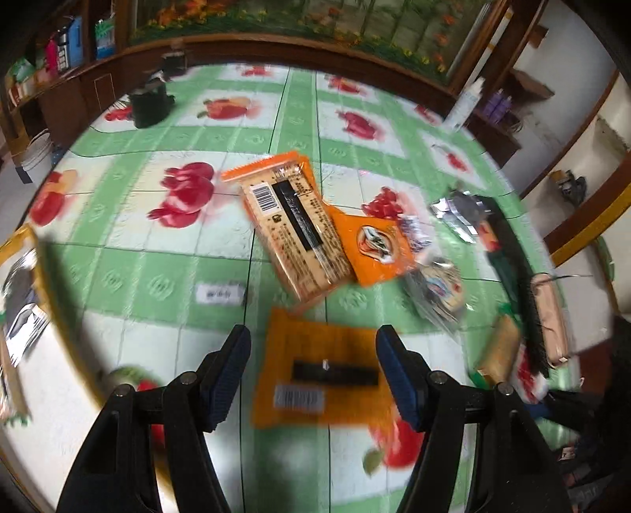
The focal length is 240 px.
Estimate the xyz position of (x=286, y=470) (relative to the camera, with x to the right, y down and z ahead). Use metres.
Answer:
(-0.018, 0.139, 0.120)

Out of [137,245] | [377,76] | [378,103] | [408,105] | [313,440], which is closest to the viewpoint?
[313,440]

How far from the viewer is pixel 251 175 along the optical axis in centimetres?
17.7

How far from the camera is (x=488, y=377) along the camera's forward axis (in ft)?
0.55

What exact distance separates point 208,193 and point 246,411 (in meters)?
0.19

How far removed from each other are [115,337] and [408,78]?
1426 millimetres

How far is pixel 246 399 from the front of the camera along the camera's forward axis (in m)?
0.14

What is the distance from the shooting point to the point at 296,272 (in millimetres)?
169

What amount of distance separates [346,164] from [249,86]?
10.48 inches

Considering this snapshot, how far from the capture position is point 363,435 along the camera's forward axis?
0.14m

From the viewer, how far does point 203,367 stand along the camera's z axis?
0.08 meters

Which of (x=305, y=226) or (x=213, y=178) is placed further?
(x=213, y=178)

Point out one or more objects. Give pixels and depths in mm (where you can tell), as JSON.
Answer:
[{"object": "fruit-print tablecloth", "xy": [166, 276], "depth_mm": 164}, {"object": "long orange cracker pack", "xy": [294, 227], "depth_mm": 176}, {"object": "dark-orange snack pack", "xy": [322, 375], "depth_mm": 141}, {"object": "bright orange pouch", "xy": [377, 247], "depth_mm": 192}, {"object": "silvery packet", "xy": [22, 308]}, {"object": "tray", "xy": [24, 245]}]

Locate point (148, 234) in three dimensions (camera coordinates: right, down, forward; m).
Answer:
(-0.145, -0.027, 0.175)

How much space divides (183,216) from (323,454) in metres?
0.22

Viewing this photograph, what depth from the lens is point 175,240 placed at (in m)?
0.18

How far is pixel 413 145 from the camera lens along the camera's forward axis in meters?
0.36

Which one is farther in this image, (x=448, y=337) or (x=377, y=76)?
(x=377, y=76)
